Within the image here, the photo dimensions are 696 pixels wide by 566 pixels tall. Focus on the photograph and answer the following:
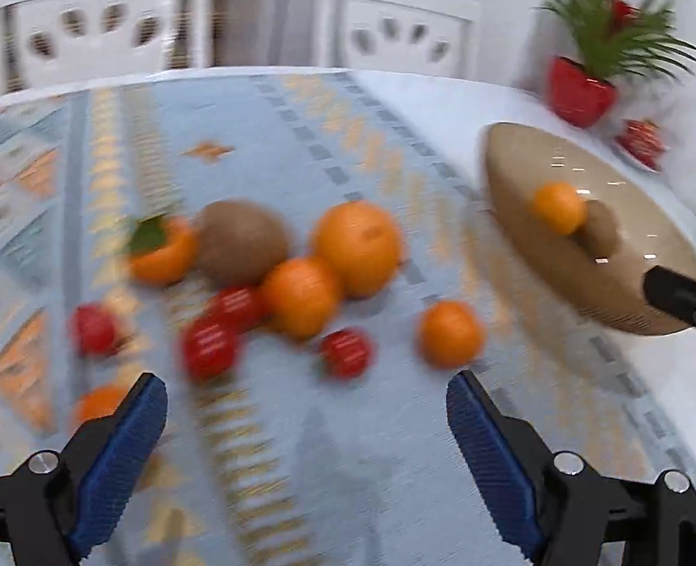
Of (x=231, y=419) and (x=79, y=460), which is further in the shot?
(x=231, y=419)

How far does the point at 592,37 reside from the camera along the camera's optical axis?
60.1cm

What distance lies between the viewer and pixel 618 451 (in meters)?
0.240

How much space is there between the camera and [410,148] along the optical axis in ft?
1.483

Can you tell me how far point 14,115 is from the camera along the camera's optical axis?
0.346 meters

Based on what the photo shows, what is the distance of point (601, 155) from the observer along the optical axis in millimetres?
653

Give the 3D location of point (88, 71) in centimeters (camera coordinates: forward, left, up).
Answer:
(50.5, 39.4, 32.9)

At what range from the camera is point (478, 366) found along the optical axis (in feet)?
0.872

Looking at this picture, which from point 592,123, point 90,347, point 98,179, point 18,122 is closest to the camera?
point 90,347

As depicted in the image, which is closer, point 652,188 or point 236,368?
point 236,368

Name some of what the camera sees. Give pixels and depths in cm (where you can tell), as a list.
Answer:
- patterned blue cloth (304, 514): 18.0 cm
- kiwi (242, 242): 22.9 cm
- ribbed brown glass plate (523, 186)

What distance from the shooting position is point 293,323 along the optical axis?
228 millimetres

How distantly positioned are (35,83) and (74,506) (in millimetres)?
690

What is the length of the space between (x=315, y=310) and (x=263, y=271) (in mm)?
39

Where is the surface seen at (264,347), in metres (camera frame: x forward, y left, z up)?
(0.239, 0.048, -0.038)

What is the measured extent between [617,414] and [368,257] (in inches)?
8.89

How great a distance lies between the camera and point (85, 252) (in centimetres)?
25.0

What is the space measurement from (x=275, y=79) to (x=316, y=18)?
0.199m
